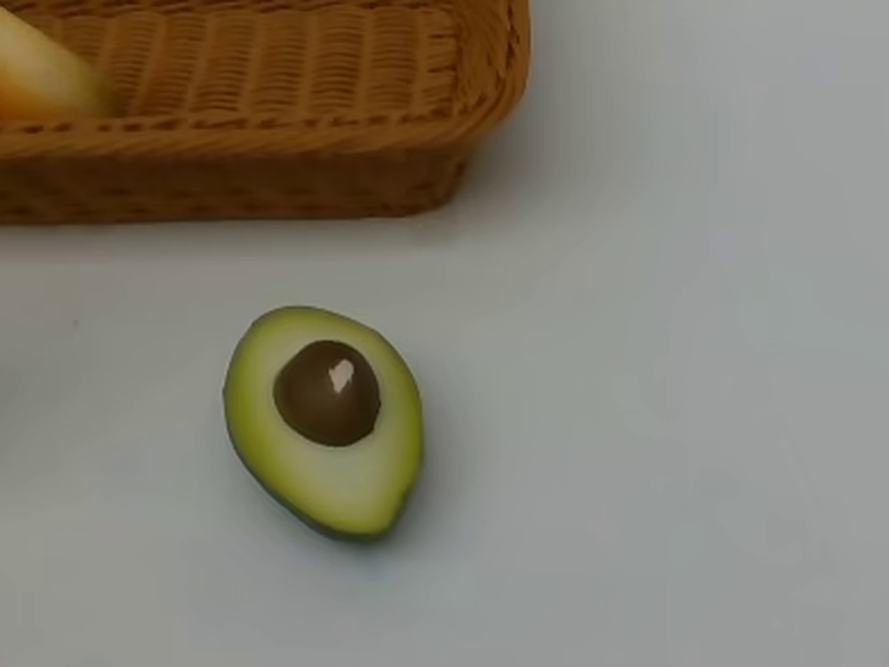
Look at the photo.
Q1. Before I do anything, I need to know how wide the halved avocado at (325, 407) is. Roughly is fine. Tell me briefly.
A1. 3 inches wide.

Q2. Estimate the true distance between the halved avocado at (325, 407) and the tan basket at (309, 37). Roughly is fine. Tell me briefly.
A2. About 11 inches.

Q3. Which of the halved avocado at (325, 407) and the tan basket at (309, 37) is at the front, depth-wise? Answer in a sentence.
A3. It looks like the halved avocado is nearer.

